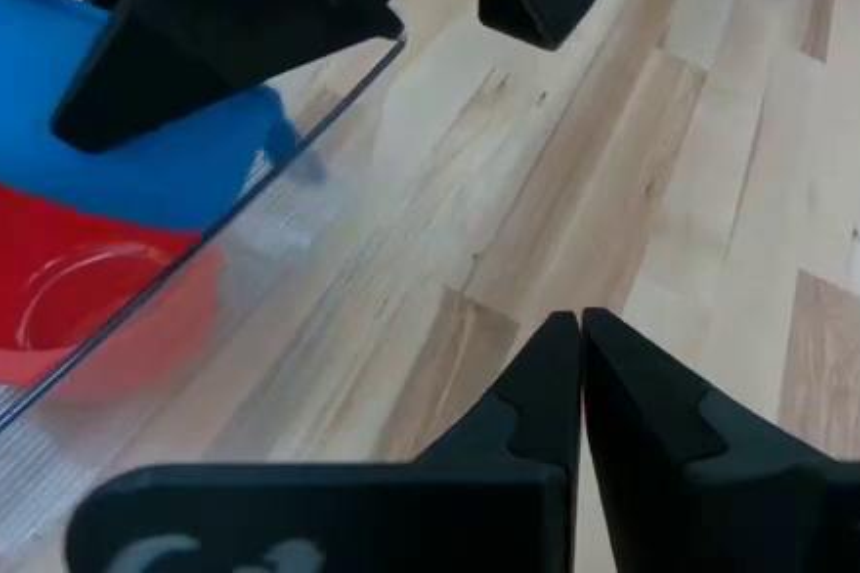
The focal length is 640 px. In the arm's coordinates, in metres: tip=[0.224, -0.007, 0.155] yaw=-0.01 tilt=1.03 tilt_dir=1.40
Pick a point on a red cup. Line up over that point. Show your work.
Red cup: pixel (30, 268)
Where the gripper would land: (434, 544)
Offset right in the image ≈ -0.170 m
Offset up in the image ≈ 0.086 m
Image right, in the arm's axes = (cos(yaw), sin(yaw)) = (cos(-0.01), sin(-0.01)) = (1.000, -0.010)
Image up, in the arm's axes = (-sin(yaw), cos(yaw)) = (0.010, 1.000)
Move = offset right * image right + offset up * image up = -0.170 * (1.000, -0.010) + 0.086 * (0.010, 1.000) = (-0.169, 0.088) m
Goal = tip + move = (0.224, -0.007) + (-0.169, 0.088) = (0.055, 0.081) m
Distance to move = sqrt((-0.169)^2 + 0.088^2) = 0.191 m
Lined up before the move (within 0.02 m)? 0.191 >= 0.02, so no
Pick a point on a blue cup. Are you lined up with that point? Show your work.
Blue cup: pixel (165, 182)
Where the gripper would land: (434, 544)
Offset right in the image ≈ -0.095 m
Offset up in the image ≈ 0.061 m
Image right, in the arm's axes = (cos(yaw), sin(yaw)) = (cos(-0.01), sin(-0.01)) = (1.000, -0.010)
Image up, in the arm's axes = (-sin(yaw), cos(yaw)) = (0.010, 1.000)
Move = offset right * image right + offset up * image up = -0.095 * (1.000, -0.010) + 0.061 * (0.010, 1.000) = (-0.094, 0.062) m
Goal = tip + move = (0.224, -0.007) + (-0.094, 0.062) = (0.130, 0.055) m
Distance to move = sqrt((-0.094)^2 + 0.062^2) = 0.113 m
Lined up (within 0.02 m)? 0.113 >= 0.02, so no
